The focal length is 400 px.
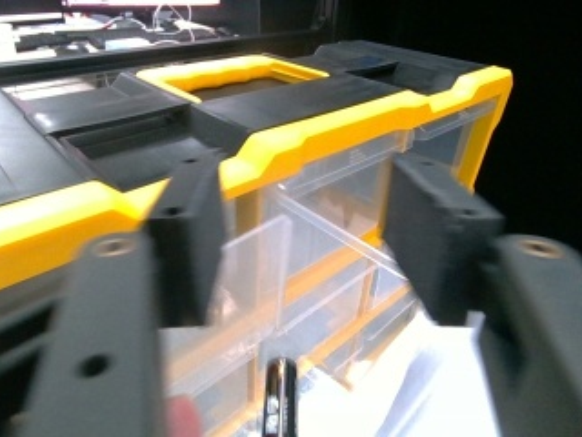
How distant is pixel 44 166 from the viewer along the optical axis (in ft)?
0.450

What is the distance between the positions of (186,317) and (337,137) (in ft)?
0.437

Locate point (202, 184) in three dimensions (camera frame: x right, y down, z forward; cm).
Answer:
(-2.2, -0.8, 9.6)

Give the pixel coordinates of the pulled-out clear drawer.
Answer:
(260, 264)

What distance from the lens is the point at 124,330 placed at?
0.057m

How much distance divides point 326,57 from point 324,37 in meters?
1.068

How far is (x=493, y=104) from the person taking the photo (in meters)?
0.316

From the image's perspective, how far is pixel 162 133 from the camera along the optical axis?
192 mm

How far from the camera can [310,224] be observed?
165mm

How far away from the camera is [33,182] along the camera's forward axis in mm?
127

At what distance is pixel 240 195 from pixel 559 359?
133 mm

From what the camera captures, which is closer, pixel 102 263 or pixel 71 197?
pixel 102 263

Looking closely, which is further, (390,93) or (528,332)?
(390,93)

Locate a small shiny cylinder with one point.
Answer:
(279, 401)

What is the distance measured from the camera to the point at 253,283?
0.177 meters

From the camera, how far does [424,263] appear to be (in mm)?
94

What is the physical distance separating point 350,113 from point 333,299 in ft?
0.483

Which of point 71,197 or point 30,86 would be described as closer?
point 71,197

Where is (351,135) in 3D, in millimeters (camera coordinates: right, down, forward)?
(31, -43, 205)
